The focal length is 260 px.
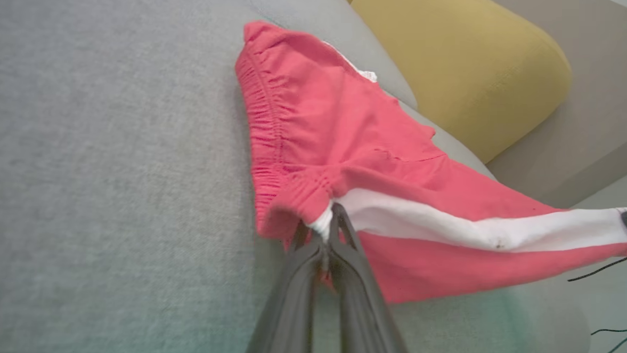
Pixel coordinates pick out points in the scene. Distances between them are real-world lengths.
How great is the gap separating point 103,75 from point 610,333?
121.3 cm

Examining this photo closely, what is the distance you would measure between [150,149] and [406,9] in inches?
47.60

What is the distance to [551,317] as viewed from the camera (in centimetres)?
30.1

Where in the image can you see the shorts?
(356, 151)

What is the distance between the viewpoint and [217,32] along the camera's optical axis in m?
0.23

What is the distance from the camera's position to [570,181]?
70.7cm

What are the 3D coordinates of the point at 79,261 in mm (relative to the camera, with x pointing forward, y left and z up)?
(92, 84, -30)

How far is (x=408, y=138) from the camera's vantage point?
0.23 metres

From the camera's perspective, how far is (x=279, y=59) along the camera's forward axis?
184 mm

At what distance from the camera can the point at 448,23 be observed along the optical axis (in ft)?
2.75

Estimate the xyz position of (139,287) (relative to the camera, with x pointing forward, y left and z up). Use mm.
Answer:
(98, 66, -42)

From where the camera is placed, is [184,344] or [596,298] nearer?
[184,344]

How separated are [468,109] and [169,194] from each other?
804 mm

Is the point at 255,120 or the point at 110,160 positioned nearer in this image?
the point at 110,160

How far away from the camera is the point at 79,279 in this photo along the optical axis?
8.9 centimetres

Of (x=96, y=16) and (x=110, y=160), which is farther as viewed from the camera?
(x=96, y=16)

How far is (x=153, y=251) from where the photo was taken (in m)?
0.11

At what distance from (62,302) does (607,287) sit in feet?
4.00
